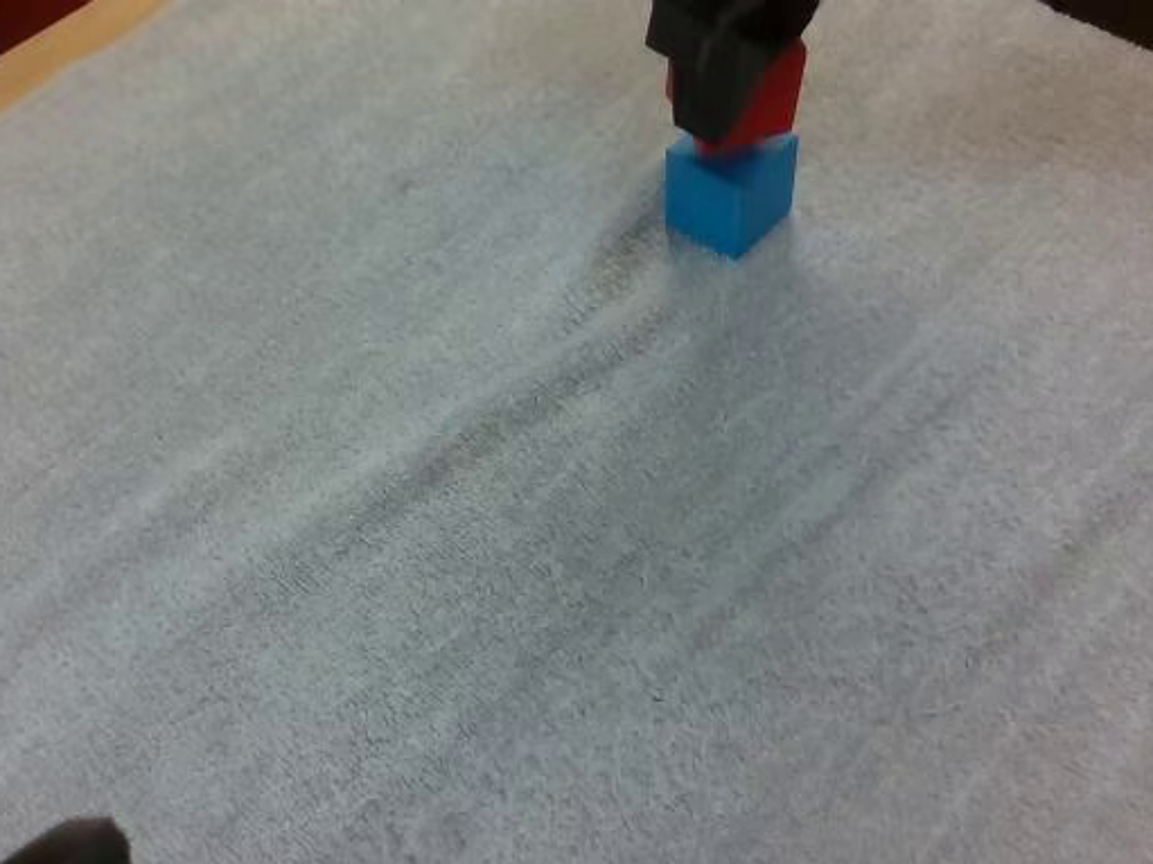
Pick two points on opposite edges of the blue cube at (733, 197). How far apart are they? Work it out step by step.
Physical span ≈ 5.3 cm
Endpoints: (666, 197), (790, 197)
Span in pixels = 790 − 666 = 124 px
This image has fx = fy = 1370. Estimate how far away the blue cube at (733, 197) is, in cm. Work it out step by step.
Distance from the camera = focal length × physical span ÷ span in pixels = 1370 × 5.3 ÷ 124 = 58.6 cm
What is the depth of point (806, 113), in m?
0.638
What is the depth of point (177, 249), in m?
0.607
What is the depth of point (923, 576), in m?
0.492
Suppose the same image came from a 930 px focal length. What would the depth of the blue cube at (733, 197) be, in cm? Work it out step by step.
Distance from the camera = focal length × physical span ÷ span in pixels = 930 × 5.3 ÷ 124 = 39.8 cm
